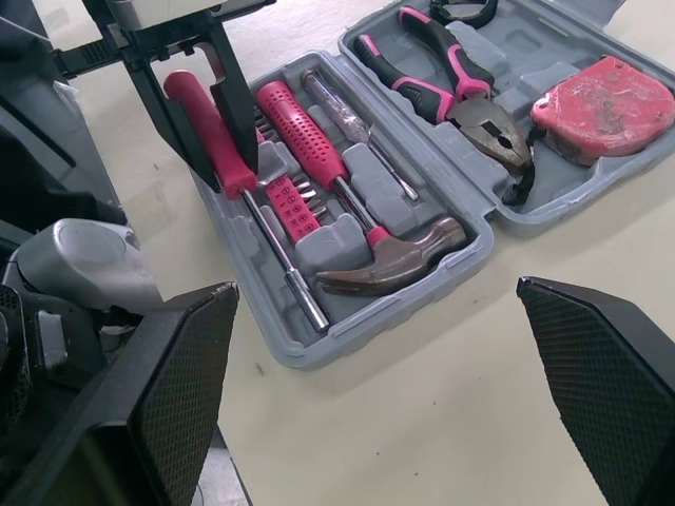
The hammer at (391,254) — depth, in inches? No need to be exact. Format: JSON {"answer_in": 8}
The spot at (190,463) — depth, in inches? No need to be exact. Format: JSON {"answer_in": 3}
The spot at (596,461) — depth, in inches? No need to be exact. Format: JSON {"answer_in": 3}
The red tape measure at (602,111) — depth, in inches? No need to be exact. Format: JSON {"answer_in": 8}
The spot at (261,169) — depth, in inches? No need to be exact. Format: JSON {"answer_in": 10}
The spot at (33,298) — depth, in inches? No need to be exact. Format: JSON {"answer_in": 12}
